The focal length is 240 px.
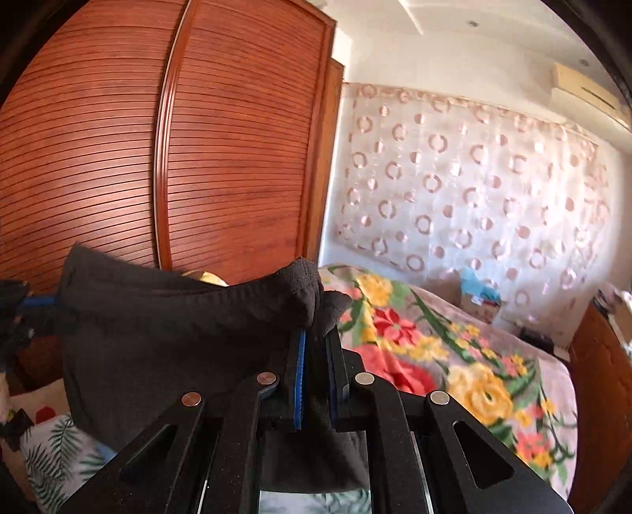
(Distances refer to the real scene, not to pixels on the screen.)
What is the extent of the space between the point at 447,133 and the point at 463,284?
1070mm

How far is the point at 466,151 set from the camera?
1360 millimetres

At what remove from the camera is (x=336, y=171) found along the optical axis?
209.0 cm

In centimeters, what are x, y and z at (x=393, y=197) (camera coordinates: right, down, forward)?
(63.3, -60.1, 181.8)

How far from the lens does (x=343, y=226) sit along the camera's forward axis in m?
2.19

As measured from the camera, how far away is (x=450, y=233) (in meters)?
1.59

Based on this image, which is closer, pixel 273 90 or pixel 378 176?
pixel 273 90

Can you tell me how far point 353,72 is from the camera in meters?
1.71

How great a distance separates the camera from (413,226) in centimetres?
176.5

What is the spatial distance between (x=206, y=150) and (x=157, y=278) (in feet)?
2.29

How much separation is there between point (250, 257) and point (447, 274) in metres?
1.39

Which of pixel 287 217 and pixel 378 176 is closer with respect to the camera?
pixel 287 217

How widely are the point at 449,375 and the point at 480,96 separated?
5.973ft

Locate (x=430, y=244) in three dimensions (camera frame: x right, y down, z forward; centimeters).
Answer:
(87.3, -22.7, 170.7)

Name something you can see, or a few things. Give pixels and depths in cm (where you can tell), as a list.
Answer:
- pants [157,316]
- bed [454,356]: 79.5 cm

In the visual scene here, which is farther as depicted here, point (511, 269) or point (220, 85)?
point (511, 269)

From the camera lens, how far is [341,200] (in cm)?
213.3

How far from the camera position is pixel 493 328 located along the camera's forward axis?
0.98 metres
